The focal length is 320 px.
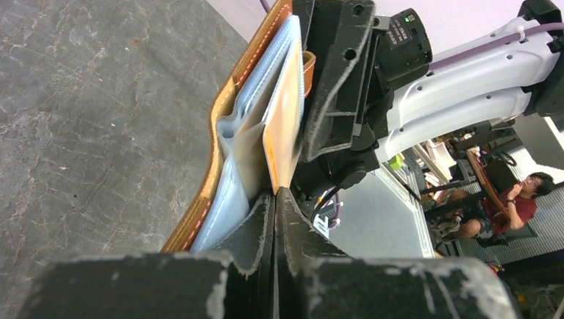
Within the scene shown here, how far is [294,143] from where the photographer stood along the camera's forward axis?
0.163 m

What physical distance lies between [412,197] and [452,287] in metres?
1.036

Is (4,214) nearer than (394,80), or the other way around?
(4,214)

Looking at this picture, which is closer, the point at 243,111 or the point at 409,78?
the point at 243,111

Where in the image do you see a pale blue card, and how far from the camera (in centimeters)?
[263,73], 13.2 centimeters

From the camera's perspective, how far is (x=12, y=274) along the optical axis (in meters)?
0.216

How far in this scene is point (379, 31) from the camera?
0.764ft

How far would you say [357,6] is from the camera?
210mm

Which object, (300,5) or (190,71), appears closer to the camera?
(300,5)

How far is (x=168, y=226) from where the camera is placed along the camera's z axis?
32.1 cm

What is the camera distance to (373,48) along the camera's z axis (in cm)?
24.0

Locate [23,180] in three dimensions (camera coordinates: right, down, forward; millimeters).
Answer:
(-203, 16, 246)

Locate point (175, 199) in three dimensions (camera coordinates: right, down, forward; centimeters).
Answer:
(-11.5, 4.3, 34.2)

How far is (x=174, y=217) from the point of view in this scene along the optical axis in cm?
33.2

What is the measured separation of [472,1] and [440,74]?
1.251 feet

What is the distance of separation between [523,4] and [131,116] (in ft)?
1.475

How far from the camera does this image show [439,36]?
0.652m

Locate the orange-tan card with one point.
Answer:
(287, 120)

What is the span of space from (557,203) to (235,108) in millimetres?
4516
